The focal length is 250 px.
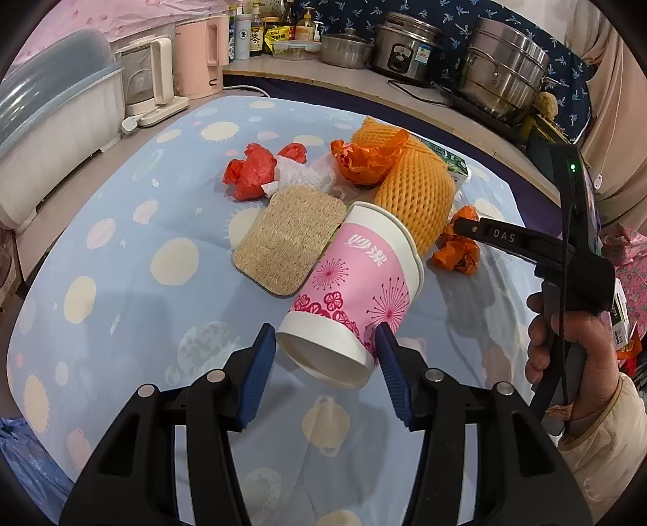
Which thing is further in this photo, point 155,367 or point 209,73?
point 209,73

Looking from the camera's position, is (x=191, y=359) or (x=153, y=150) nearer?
(x=191, y=359)

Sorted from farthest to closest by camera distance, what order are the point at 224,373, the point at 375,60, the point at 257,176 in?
the point at 375,60
the point at 257,176
the point at 224,373

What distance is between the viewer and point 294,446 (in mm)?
135

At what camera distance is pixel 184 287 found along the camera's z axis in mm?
185

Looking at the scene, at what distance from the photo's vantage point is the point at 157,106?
0.40 meters

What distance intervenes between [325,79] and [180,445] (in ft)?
2.40

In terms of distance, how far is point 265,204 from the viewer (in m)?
0.25

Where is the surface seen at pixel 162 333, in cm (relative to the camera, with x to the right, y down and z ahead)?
(-12.7, 5.6, 16.0)

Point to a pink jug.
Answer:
[198, 56]

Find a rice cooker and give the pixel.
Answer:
(404, 44)

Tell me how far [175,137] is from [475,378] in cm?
51.0

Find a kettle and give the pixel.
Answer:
[149,81]

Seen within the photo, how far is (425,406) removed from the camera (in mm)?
61

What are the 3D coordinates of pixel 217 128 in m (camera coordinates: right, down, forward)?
(-0.175, -0.220, 0.338)

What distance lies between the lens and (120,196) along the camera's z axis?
0.23 metres

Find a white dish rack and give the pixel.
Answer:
(60, 134)

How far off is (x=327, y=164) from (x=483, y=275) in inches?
8.61

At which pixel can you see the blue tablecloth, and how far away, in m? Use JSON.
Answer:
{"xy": [121, 283], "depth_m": 0.173}

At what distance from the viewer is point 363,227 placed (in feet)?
0.43

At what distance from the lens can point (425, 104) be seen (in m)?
0.53

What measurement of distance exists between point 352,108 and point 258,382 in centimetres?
62.0
